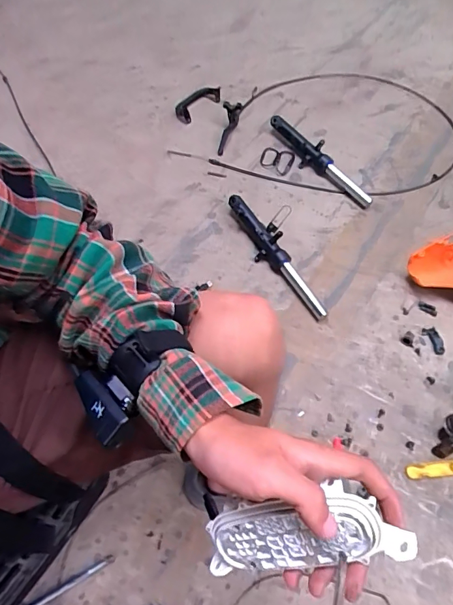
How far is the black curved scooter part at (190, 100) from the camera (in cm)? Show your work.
Opposite edges: (177, 118), (220, 87)
Actual span ≈ 14.4 cm
Span in the image = √((220 − 177)² + (118 − 87)²) = 53 px
Focal length ≈ 430 px
Distance = focal length × actual span / span in the image = 430 × 14.4 / 53 = 116.8 cm
